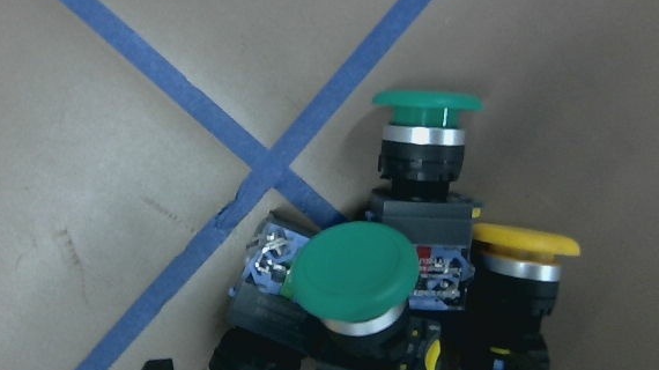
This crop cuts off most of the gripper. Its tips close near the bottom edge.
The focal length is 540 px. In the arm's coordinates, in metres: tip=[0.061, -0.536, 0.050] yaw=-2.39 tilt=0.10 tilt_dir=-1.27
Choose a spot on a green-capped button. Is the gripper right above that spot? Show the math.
Green-capped button: at (354, 272)
Where the gripper would land: (327, 347)
Gap right in the image: about 0.007 m
Gap up in the image: about 0.028 m
Image right, in the arm's axes = (cos(yaw), sin(yaw)) = (cos(-2.39), sin(-2.39)) = (-0.731, -0.683)
Image up, in the arm's axes = (-sin(yaw), cos(yaw)) = (0.683, -0.731)
Move = gap right * image right + gap up * image up = 0.007 * (-0.731, -0.683) + 0.028 * (0.683, -0.731) = (0.014, -0.025) m
Goal = tip + move = (0.061, -0.536) + (0.014, -0.025) = (0.075, -0.561) m
Length of the move = sqrt(0.014^2 + (-0.025)^2) = 0.029 m
Lined up (within 0.02 m)? 0.029 >= 0.02, so no
